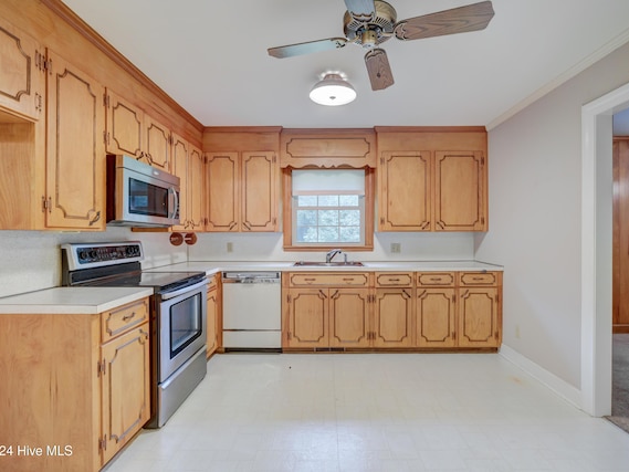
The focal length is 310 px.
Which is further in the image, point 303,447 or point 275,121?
point 275,121

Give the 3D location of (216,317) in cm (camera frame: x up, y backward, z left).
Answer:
(-82, -316, 98)

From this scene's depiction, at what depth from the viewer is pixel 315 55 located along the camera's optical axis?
2.04 m

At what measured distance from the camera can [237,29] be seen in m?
1.80

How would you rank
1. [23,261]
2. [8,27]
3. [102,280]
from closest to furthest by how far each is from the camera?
[8,27] → [23,261] → [102,280]

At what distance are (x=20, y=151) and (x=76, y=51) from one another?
2.28ft

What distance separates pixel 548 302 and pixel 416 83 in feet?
6.74

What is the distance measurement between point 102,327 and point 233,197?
2.15m

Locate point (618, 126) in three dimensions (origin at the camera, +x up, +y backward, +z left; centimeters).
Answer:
(122, -329, -338)

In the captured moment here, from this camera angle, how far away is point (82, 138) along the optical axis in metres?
1.83

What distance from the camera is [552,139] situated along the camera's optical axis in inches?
93.9

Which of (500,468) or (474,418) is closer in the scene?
(500,468)

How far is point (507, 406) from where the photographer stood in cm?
218

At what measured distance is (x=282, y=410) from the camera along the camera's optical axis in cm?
219

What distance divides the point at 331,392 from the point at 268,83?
8.10 ft

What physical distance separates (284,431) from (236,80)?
250cm

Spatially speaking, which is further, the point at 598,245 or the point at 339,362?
the point at 339,362

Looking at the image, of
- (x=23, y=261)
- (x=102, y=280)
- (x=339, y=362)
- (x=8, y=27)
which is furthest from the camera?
(x=339, y=362)

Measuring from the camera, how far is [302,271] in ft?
10.6

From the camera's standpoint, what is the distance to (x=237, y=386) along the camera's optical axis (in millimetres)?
2555

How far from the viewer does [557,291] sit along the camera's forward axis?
2.34 metres

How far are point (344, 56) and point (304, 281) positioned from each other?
6.75 ft

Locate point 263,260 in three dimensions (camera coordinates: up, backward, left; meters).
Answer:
(-0.30, -3.79, 0.61)
